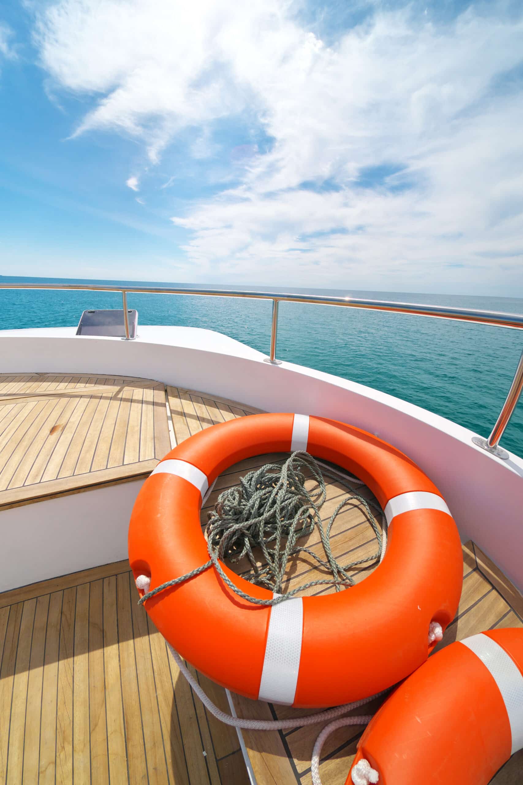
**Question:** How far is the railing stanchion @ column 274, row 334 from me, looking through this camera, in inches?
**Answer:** 57.9 in

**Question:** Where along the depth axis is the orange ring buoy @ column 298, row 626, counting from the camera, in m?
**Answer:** 0.699 m

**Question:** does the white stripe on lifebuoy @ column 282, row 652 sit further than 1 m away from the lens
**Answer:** no

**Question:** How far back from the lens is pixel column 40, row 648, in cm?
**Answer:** 108.3 cm

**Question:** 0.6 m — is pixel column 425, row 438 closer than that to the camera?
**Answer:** no

